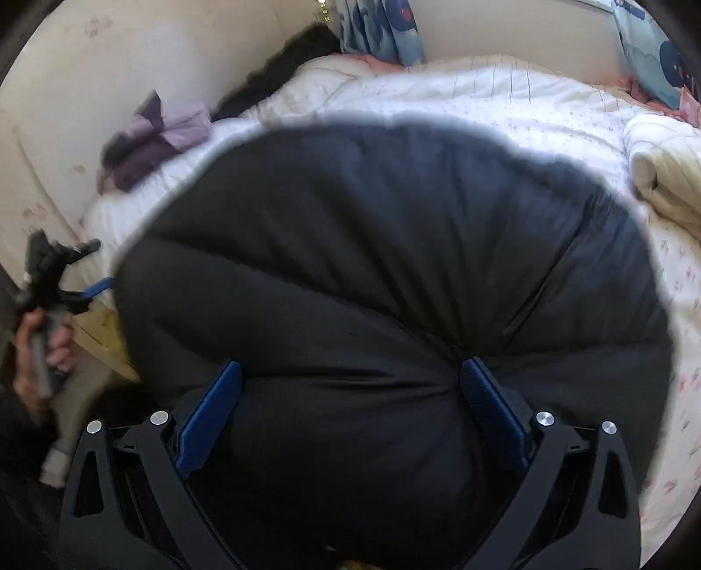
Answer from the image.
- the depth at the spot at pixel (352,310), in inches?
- 4.9 inches or so.
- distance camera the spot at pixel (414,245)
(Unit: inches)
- Maybe 5.1 inches.
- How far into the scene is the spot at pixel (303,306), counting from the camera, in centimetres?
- Its depth is about 12.3 centimetres.
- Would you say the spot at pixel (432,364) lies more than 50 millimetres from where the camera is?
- Yep.
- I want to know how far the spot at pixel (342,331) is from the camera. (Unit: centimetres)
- 11.7 centimetres.
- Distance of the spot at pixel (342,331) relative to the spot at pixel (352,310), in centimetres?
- Straight line: 1.2 centimetres.
